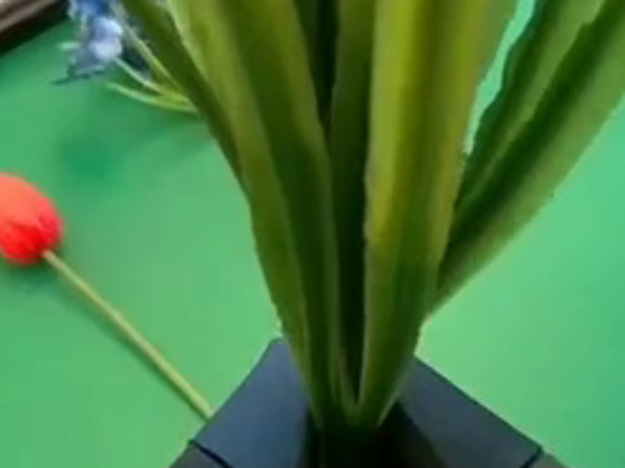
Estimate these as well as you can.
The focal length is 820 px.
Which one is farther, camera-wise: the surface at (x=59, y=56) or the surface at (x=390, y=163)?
surface at (x=59, y=56)
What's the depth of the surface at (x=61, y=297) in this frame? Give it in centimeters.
38.3
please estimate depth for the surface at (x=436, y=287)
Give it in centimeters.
8.8
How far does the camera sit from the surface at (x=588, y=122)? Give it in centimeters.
8.8
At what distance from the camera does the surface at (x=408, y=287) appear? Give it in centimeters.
8.2
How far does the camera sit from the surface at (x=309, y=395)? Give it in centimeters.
8.8
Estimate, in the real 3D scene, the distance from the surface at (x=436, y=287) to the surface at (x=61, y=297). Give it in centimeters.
32.5
